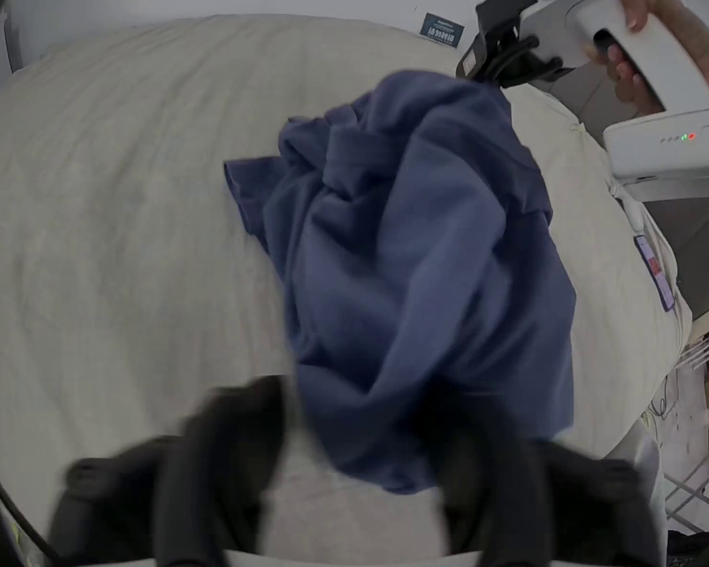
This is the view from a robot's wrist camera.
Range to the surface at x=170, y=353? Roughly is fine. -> Approx. 0.11 m.
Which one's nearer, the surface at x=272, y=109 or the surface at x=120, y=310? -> The surface at x=120, y=310.
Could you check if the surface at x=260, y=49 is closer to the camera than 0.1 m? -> Nope.
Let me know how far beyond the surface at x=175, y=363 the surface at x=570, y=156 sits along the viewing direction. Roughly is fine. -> Approx. 0.26 m.
